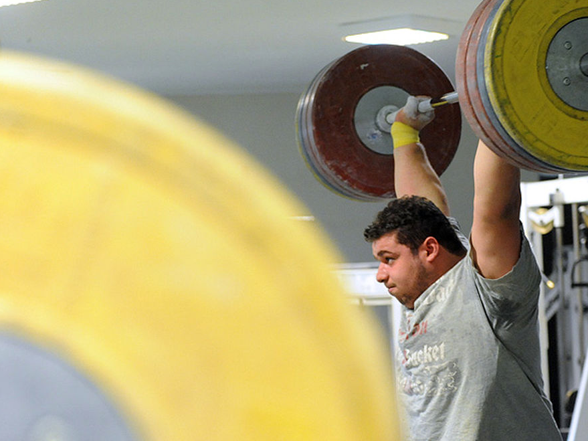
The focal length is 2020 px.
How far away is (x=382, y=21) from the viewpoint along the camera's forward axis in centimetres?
961

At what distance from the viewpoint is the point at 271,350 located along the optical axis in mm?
860

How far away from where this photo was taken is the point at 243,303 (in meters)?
0.86

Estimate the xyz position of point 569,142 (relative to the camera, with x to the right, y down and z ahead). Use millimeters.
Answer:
(517, -147, 3775)

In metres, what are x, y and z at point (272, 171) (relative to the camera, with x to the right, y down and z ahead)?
(-0.15, -0.33, 13.66)

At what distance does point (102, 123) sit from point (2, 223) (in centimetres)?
7

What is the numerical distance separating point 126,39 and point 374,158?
4.20 metres

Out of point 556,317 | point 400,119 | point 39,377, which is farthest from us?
point 556,317

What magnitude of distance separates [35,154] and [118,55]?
1040 cm

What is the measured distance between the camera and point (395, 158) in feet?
19.7

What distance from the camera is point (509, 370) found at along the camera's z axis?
448 centimetres

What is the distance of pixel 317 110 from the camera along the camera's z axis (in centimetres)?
629

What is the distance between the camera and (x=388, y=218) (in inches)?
197

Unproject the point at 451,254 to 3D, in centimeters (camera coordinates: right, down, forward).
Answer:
(39, 8, 496)

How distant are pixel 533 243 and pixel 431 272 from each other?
5.08 m

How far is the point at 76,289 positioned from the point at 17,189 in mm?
50

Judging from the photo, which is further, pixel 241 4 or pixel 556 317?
pixel 556 317

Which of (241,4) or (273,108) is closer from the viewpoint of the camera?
(241,4)

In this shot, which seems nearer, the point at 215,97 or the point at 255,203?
the point at 255,203

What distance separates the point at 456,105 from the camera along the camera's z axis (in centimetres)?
646

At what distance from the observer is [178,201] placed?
875 millimetres

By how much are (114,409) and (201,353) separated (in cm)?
4

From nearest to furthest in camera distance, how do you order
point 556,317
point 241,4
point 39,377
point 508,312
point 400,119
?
point 39,377
point 508,312
point 400,119
point 241,4
point 556,317
